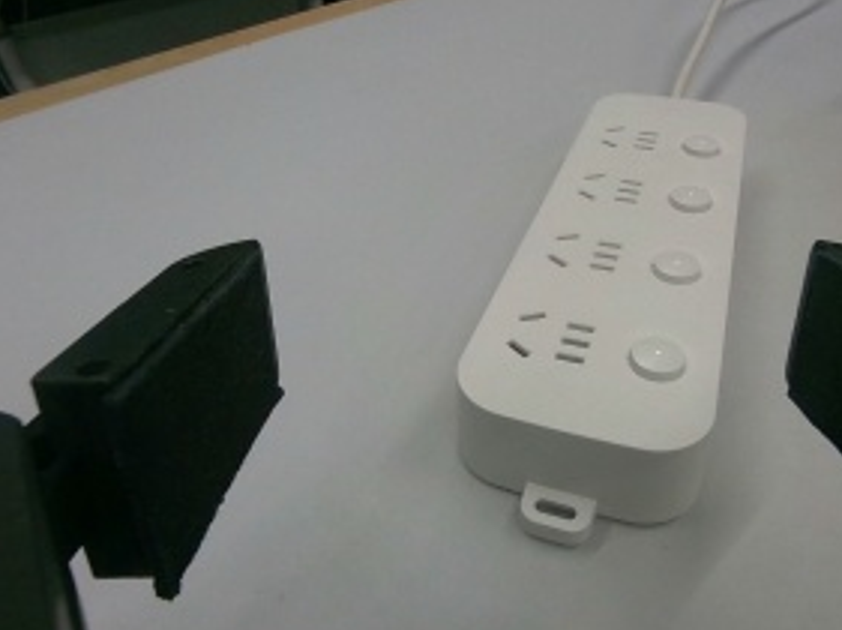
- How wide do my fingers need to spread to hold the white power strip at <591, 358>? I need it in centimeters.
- 6.7 cm
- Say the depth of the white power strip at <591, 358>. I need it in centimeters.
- 17.6 cm
